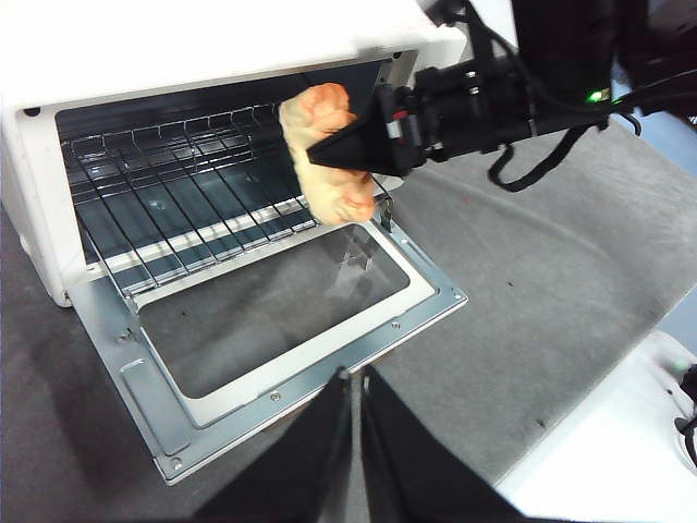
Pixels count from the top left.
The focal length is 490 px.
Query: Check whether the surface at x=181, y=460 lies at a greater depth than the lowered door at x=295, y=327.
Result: nope
